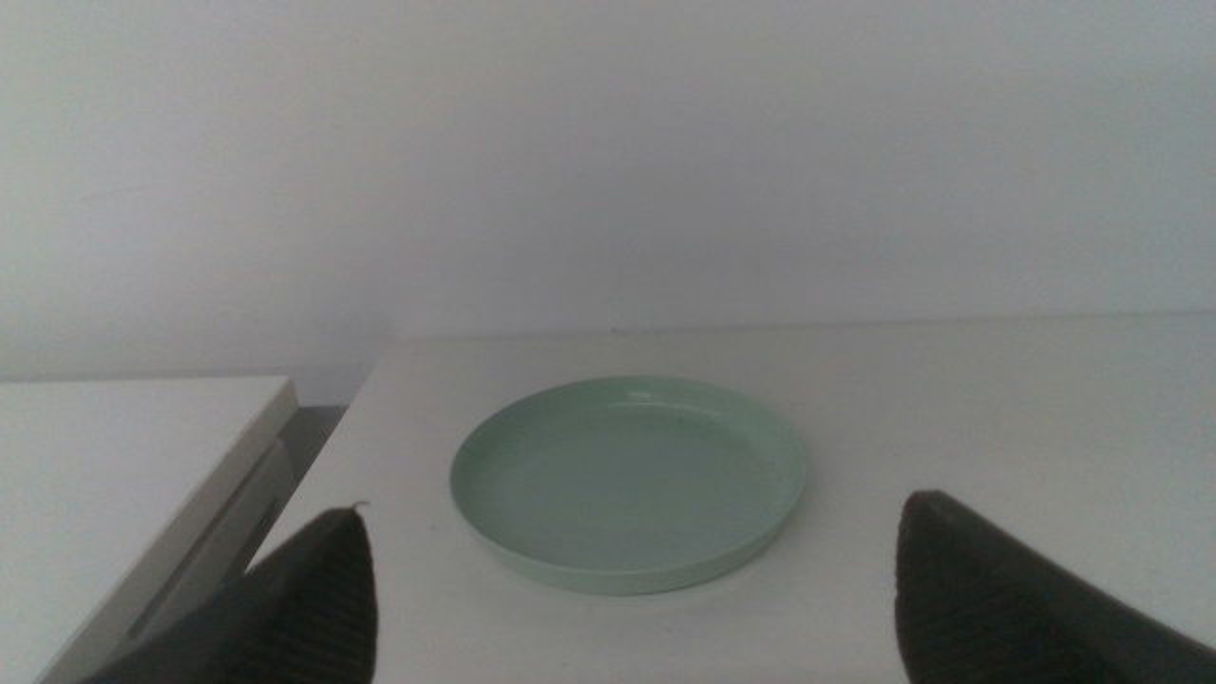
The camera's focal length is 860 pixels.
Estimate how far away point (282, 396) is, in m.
0.59
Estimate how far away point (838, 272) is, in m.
0.62
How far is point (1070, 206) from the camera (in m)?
0.59
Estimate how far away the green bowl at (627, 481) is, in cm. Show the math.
Actual span ≈ 17.9 cm
Edges: (451, 486), (802, 486)
Span in pixels = 802 - 451 = 351 px
Distance = focal length · actual span / span in pixels = 860 · 17.9 / 351 = 43.9 cm
